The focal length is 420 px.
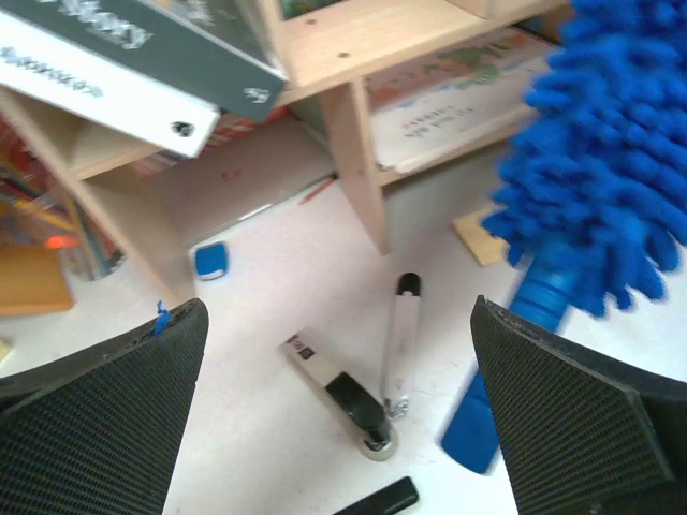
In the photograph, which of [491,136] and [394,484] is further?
[491,136]

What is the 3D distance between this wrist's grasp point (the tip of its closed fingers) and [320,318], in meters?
0.352

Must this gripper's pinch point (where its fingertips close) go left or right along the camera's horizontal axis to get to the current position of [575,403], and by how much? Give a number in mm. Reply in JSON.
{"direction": "right", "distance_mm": 49}

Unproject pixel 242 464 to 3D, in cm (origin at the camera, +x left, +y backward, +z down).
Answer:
(9.8, -40.4, 20.0)

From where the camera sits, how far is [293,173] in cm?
66.6

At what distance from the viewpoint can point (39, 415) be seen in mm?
66

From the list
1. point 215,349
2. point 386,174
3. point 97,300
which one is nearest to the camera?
point 386,174

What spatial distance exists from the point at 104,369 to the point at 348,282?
0.441 m

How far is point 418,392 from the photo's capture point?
1.375 ft

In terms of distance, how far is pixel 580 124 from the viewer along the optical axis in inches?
6.46

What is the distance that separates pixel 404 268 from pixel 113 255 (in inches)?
16.49

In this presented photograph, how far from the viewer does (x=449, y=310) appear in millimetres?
472

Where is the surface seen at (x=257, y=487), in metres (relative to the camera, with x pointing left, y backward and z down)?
(0.080, -0.388, 0.214)

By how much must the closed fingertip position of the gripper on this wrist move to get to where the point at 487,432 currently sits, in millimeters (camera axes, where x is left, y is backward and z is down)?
(-56, -10, 49)

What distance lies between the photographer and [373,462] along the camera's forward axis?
385 millimetres

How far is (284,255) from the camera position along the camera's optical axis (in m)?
0.570

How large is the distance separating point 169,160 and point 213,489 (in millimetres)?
553

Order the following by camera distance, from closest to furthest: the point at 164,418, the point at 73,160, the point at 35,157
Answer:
the point at 164,418 < the point at 73,160 < the point at 35,157

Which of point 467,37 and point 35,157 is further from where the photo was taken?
point 35,157

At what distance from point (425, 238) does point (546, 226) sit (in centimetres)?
37.3

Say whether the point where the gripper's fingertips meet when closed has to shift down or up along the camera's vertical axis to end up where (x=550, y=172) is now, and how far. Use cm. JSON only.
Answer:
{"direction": "up", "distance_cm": 5.2}

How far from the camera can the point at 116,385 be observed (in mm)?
88

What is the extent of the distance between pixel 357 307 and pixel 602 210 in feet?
1.168

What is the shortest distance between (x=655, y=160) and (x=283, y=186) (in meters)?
0.542

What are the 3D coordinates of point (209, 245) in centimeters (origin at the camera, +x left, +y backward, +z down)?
(18.5, -58.3, -1.7)

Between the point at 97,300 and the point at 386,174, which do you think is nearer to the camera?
the point at 386,174

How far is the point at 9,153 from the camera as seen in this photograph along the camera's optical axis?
528 mm
